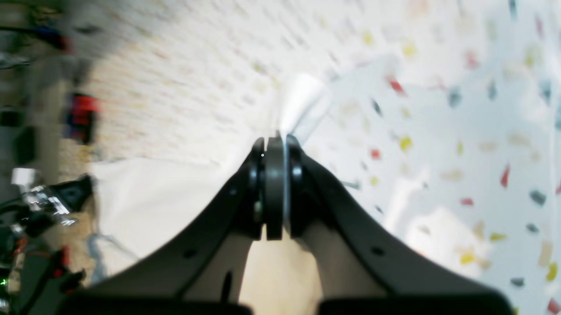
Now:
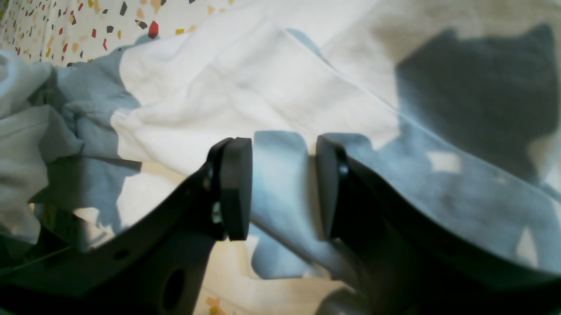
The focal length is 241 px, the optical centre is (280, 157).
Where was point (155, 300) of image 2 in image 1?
on the gripper
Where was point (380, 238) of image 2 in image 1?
on the gripper
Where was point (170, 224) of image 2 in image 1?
on the gripper
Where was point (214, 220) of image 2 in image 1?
on the gripper
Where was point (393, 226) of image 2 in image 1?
on the gripper
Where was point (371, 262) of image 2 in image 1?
on the gripper
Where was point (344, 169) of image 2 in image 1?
on the gripper
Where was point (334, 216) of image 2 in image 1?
on the gripper
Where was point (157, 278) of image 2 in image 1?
on the gripper
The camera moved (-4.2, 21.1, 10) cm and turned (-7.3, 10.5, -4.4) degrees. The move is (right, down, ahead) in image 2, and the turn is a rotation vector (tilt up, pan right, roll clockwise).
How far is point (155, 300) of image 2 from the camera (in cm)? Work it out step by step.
Same point in image 1: it moves with the camera, so can't triangulate
Depth by eye ≈ 6.0 cm
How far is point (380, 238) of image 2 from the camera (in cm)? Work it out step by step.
Same point in image 1: it moves with the camera, so can't triangulate
Depth by eye ≈ 6.8 cm
